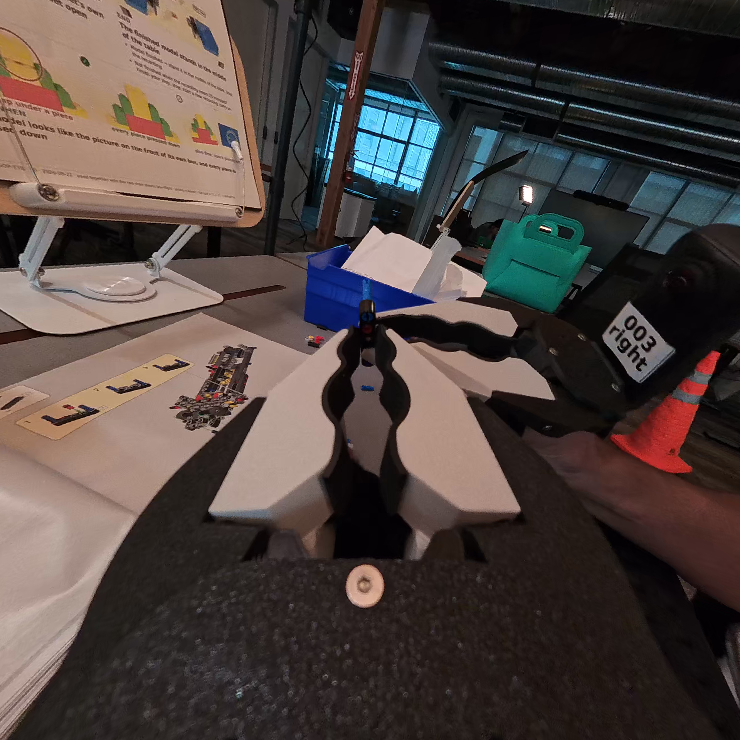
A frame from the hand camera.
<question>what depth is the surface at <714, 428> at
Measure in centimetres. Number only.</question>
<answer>275.1</answer>
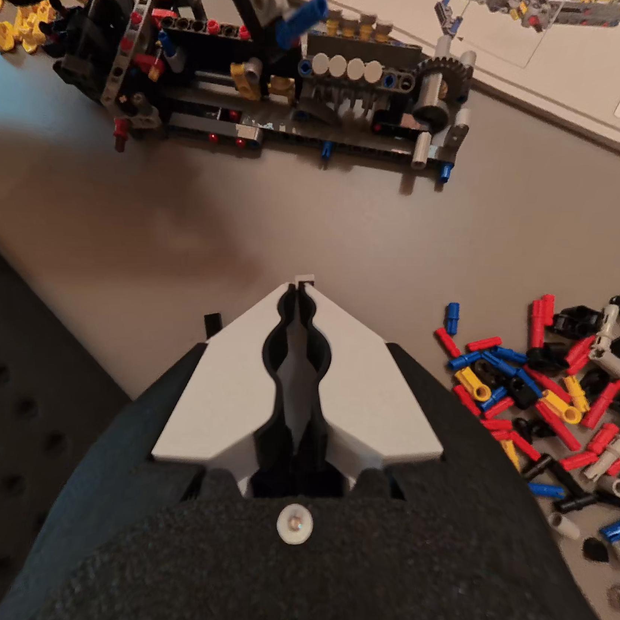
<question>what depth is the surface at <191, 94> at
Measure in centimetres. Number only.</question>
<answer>17.0</answer>
